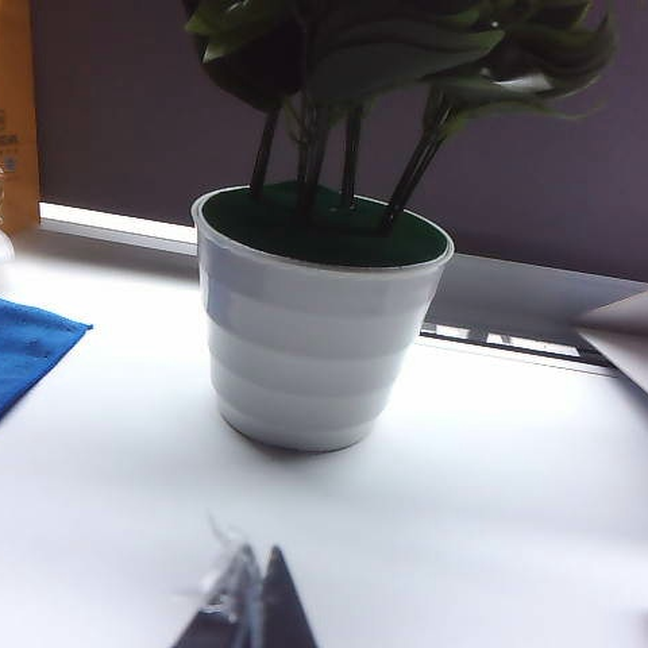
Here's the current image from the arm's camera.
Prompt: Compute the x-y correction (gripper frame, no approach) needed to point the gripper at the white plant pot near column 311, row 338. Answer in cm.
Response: 0.3 cm to the right, 8.7 cm down

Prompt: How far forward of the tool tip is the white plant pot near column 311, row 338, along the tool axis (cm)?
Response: 22.1 cm

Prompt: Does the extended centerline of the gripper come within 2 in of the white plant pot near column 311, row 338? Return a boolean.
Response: false

